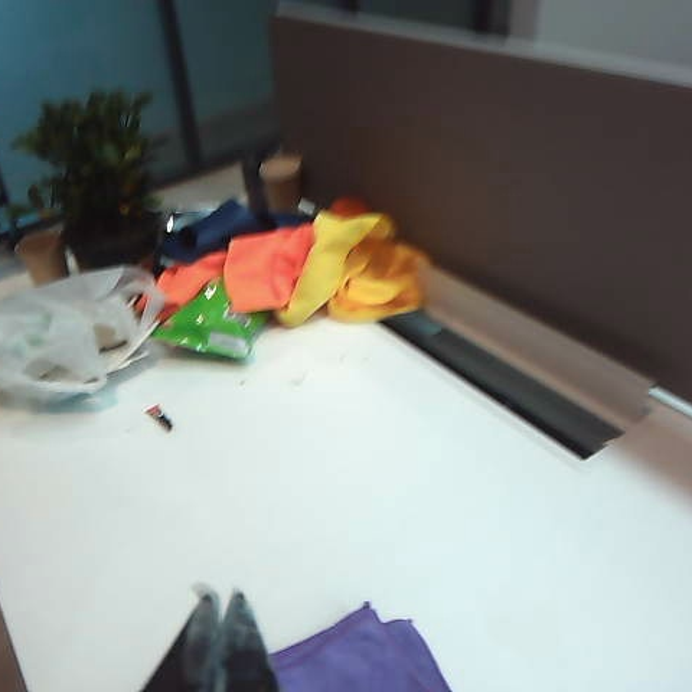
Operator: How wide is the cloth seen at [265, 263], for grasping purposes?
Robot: around 11.6 cm
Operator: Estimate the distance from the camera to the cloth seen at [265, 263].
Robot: around 94.7 cm
